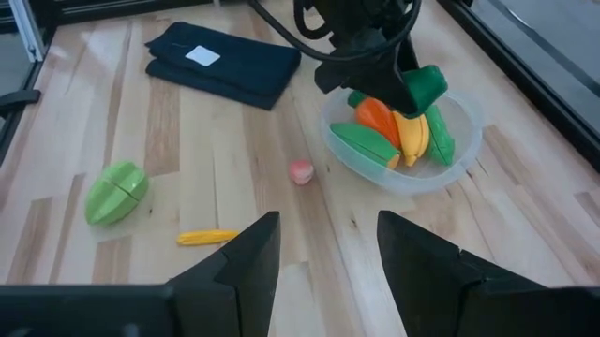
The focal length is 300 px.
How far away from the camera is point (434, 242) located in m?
0.08

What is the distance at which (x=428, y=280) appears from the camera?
0.235 feet

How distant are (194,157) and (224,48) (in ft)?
0.71

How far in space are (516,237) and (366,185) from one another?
166 mm

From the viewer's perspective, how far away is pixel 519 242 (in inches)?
12.48

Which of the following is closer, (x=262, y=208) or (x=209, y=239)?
(x=209, y=239)

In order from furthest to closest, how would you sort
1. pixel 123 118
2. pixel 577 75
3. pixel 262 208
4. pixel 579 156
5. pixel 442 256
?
pixel 577 75
pixel 123 118
pixel 579 156
pixel 262 208
pixel 442 256

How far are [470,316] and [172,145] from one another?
0.41 m

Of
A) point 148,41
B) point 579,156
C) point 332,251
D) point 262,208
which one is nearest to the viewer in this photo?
point 332,251

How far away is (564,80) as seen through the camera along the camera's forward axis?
1765 mm

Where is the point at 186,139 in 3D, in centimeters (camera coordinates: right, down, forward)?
(-15.7, -4.3, 41.2)

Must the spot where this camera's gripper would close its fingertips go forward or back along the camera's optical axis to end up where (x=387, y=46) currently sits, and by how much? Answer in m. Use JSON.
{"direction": "forward", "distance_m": 0.119}

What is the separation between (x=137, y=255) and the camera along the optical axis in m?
0.32

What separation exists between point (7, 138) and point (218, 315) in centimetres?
55.0

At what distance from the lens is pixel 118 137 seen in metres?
0.42

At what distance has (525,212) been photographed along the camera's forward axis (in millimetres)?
336

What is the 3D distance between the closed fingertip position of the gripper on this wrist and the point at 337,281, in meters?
0.21

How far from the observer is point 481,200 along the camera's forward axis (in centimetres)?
34.6

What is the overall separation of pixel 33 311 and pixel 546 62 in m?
2.50

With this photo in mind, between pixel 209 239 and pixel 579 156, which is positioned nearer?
pixel 209 239

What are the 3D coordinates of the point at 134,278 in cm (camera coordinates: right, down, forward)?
(-17.1, 11.0, 30.9)

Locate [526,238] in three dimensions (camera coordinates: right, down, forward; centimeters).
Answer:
(23.8, 7.2, 32.0)

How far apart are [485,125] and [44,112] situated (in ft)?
2.08

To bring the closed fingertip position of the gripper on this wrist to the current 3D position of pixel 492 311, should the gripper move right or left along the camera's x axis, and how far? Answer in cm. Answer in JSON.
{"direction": "right", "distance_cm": 2.2}

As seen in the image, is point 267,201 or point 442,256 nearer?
point 442,256

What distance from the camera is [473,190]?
1.160 ft

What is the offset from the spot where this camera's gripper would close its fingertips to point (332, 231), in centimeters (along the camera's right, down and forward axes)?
(2.3, 4.8, 22.2)
